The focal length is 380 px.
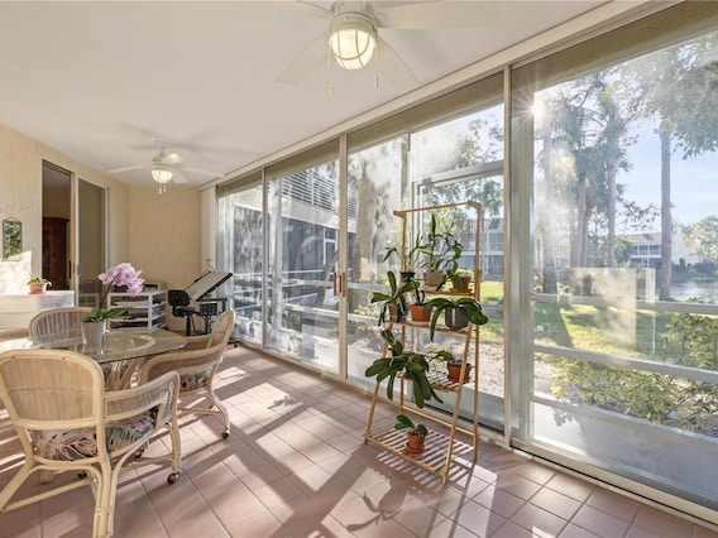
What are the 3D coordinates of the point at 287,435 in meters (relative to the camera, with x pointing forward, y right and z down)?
(2.85, -0.53, 1.24)

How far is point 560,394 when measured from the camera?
2.39m

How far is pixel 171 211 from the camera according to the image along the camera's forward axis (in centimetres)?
706

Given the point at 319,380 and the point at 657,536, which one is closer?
the point at 657,536

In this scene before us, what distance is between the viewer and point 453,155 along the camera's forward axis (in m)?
3.04

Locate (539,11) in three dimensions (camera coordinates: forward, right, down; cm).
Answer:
(215, 104, -148)

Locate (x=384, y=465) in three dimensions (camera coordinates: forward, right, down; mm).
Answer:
(2437, 171, 1264)

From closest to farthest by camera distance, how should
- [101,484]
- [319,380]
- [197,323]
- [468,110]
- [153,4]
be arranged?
[101,484] < [153,4] < [468,110] < [319,380] < [197,323]

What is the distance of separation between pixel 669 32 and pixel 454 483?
9.07 feet

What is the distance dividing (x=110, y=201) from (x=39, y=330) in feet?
13.6

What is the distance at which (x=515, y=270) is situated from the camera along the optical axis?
2.59 metres

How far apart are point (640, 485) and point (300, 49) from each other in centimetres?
336

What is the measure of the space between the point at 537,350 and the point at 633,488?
871 millimetres

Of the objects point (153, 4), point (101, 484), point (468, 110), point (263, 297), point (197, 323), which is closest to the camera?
point (101, 484)

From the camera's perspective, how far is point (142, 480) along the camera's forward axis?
2.26m

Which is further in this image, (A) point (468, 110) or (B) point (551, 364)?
(A) point (468, 110)

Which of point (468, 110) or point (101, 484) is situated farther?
point (468, 110)

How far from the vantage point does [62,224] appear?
22.6 feet

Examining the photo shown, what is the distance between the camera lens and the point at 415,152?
335 centimetres

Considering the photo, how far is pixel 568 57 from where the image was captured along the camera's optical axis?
92.3 inches

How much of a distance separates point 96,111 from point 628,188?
442 cm

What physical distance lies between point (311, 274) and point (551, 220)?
2870mm

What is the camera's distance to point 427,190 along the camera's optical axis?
3.24m
